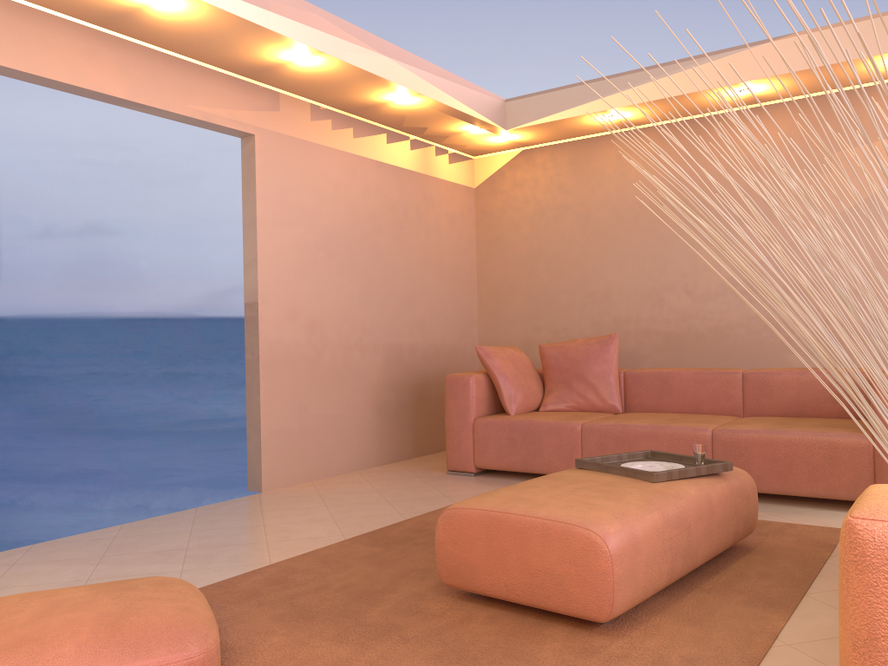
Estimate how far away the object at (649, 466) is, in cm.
298.0
